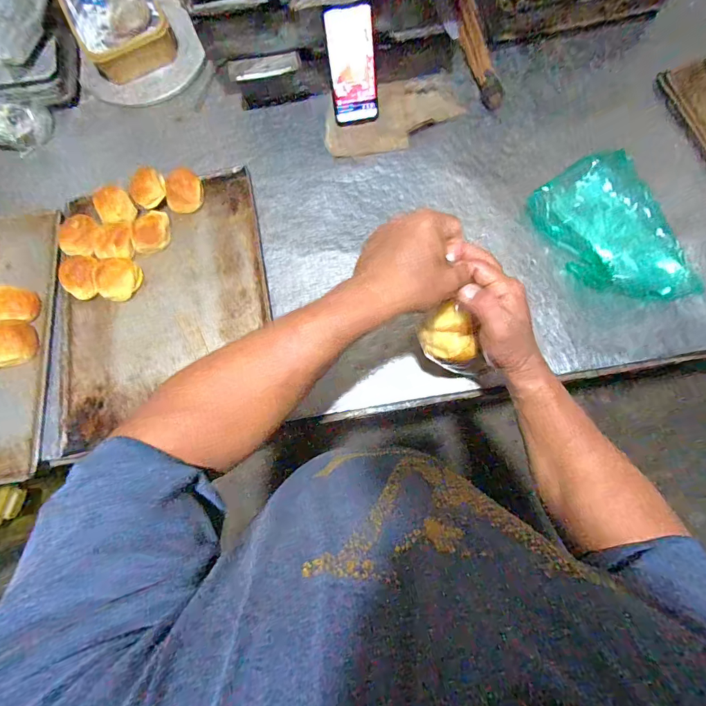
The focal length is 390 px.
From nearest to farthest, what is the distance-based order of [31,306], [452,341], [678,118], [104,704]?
[104,704] < [452,341] < [31,306] < [678,118]

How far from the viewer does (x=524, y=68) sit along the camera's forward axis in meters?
0.738

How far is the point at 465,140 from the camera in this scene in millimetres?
710

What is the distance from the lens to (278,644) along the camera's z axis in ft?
0.551

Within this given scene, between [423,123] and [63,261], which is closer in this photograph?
[63,261]

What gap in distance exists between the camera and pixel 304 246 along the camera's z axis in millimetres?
666

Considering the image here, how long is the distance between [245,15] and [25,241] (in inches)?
20.30

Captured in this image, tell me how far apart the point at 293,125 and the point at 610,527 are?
0.784 m

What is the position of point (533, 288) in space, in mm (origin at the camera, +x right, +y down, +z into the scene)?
(289, -104, 621)

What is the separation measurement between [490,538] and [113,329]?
2.021ft

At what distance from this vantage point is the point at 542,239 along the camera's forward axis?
64.5 centimetres

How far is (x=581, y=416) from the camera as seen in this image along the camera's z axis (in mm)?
395

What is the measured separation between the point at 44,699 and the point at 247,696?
69 mm

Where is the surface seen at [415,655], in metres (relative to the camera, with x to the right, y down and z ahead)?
(0.030, 0.146, 0.191)

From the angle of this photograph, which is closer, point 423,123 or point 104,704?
point 104,704

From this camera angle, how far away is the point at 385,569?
0.740 ft

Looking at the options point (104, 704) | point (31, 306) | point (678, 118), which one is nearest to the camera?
point (104, 704)

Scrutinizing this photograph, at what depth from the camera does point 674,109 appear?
68.3cm

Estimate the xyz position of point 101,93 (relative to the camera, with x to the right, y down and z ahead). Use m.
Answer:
(-0.506, -0.522, 0.775)

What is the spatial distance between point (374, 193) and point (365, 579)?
2.088 ft

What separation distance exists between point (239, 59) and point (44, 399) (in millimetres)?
640

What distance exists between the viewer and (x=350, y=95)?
0.668 m

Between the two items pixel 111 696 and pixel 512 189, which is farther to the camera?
pixel 512 189
